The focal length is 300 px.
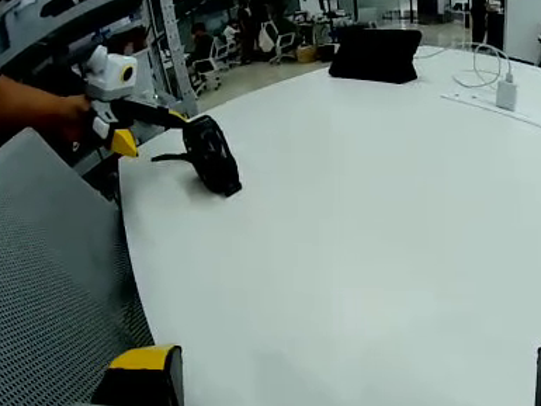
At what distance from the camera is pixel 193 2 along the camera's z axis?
5.059 metres

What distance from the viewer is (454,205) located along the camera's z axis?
0.253 metres

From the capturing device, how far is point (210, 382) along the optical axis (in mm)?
185

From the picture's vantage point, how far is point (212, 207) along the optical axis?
363 millimetres

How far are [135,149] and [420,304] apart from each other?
0.352 metres

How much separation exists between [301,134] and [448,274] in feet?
1.085

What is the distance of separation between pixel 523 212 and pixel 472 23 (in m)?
5.937

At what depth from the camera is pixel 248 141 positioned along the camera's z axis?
49.8 cm

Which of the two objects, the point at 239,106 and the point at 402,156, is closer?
the point at 402,156

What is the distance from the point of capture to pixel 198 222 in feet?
1.128

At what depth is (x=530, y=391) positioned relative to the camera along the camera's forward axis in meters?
0.102

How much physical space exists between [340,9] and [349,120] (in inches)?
234.03

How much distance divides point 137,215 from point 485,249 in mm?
428

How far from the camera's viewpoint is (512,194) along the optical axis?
0.238 m

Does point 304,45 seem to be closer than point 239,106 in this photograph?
No

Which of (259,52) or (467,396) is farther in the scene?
(259,52)

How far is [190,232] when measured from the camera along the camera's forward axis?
334mm

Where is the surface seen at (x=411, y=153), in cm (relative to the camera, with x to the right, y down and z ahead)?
(17.7, -6.5, 34.7)

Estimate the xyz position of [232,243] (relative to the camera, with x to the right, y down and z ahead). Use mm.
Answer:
(-39, 40, 298)

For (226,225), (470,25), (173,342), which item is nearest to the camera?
(173,342)

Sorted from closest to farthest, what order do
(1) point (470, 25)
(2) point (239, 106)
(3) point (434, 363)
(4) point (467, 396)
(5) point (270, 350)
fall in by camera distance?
1. (4) point (467, 396)
2. (3) point (434, 363)
3. (5) point (270, 350)
4. (2) point (239, 106)
5. (1) point (470, 25)

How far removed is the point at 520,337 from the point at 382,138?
32.3cm

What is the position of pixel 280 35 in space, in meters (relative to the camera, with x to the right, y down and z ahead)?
(0.011, -2.771, 4.444)
